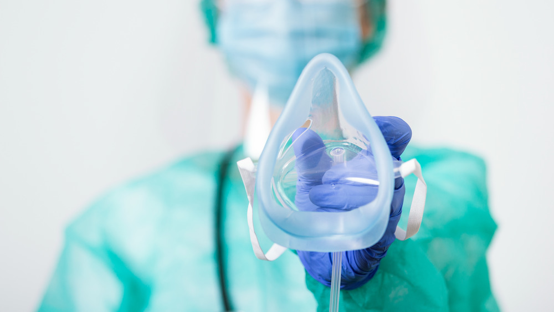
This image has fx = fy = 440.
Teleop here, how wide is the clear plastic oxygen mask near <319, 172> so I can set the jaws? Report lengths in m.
0.086
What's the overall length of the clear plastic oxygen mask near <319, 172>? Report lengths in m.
0.129
